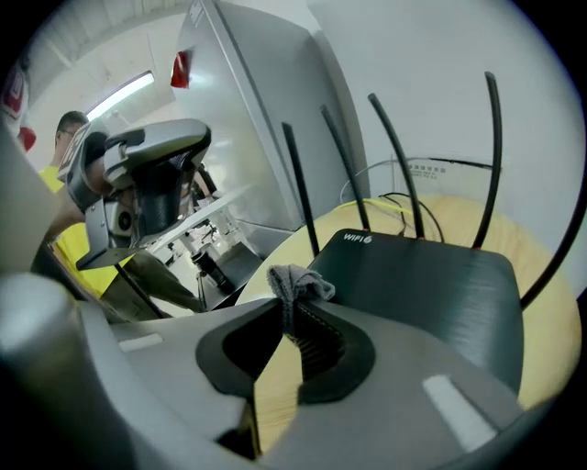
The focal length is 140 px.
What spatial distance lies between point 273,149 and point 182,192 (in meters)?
0.250

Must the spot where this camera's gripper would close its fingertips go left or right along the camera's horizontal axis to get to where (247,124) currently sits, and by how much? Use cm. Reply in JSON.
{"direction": "left", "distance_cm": 10.0}

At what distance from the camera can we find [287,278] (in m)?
0.104

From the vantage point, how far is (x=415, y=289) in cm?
9.6

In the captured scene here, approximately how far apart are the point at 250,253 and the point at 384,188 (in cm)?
66.6

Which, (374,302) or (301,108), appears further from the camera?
(301,108)

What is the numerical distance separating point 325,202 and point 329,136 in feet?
0.859

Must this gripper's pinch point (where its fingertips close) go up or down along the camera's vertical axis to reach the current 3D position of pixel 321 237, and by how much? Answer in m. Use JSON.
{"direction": "up", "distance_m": 0.042}

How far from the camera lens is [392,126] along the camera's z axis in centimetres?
10.9

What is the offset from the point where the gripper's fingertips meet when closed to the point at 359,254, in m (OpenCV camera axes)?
(0.086, -0.026, 0.050)

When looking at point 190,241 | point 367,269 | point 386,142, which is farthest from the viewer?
point 190,241

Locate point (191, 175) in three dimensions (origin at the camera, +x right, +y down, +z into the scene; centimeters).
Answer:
(-10.9, -6.0, 12.2)

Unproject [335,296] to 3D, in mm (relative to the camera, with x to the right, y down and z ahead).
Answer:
(41, 63, 126)

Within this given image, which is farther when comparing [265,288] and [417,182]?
[417,182]

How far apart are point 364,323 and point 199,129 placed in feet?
0.623

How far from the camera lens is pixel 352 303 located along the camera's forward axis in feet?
0.371

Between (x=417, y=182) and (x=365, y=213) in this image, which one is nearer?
(x=365, y=213)

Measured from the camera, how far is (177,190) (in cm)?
11.5

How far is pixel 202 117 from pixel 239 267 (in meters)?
0.655

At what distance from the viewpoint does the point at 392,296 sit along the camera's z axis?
0.102 m

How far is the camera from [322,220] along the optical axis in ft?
1.097

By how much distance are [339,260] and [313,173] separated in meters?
0.340

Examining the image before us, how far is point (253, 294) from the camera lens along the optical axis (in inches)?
8.46

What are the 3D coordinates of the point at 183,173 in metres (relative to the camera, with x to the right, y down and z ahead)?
(-0.112, -0.060, 0.113)

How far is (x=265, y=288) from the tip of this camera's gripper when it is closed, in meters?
0.124

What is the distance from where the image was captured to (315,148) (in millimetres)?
414

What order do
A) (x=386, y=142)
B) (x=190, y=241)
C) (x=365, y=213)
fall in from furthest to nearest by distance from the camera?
(x=190, y=241) → (x=386, y=142) → (x=365, y=213)
